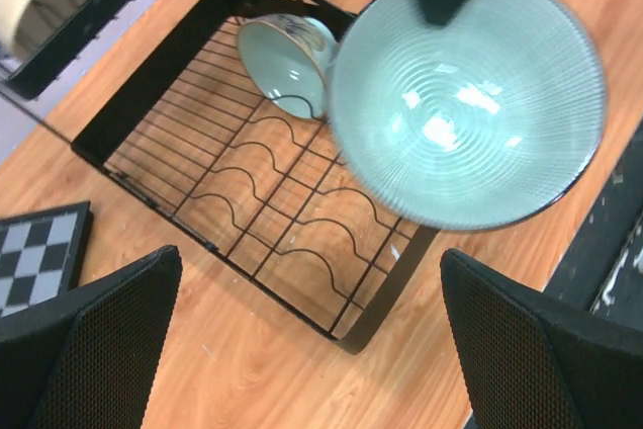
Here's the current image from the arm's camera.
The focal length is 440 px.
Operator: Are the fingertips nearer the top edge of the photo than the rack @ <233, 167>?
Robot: No.
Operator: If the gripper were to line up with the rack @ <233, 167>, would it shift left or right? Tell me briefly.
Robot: Measured against the claw, the rack @ <233, 167> lies left.
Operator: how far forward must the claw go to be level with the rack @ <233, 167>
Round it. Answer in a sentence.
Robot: The forward offset of the rack @ <233, 167> from the gripper's fingertips along the gripper's pointing direction is 27cm.
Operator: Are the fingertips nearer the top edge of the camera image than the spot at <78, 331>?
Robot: Yes.
